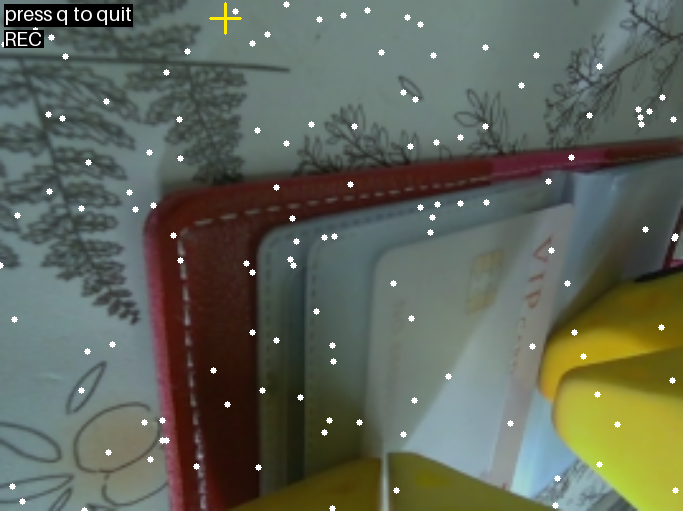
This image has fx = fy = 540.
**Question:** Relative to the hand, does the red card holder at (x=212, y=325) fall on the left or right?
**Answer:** Left.

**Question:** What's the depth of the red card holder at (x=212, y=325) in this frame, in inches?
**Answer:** ~2.6 inches.

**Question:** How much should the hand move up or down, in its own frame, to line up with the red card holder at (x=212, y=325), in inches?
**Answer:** Up: 1.5 inches.

